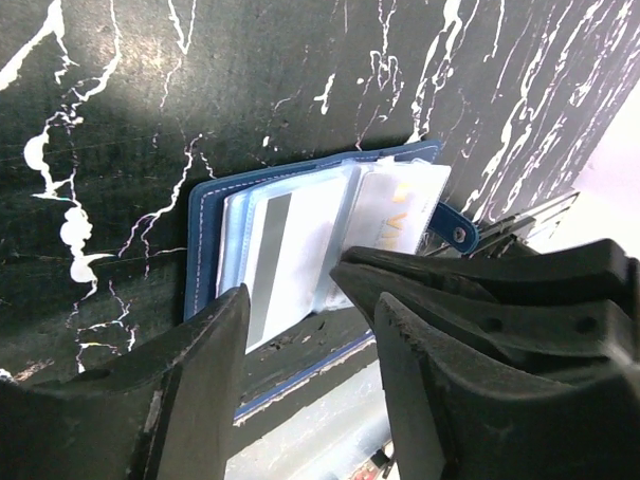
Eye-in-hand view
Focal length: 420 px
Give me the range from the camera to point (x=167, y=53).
11.2 cm
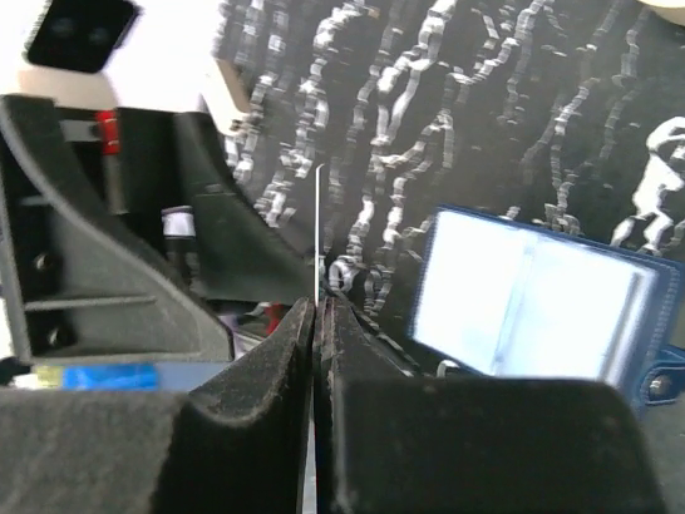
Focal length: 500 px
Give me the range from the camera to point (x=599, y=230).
26.9 cm
